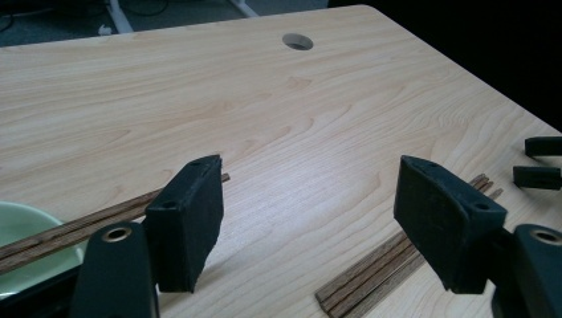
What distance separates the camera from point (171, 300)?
0.210 meters

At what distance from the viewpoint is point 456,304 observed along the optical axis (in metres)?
0.263
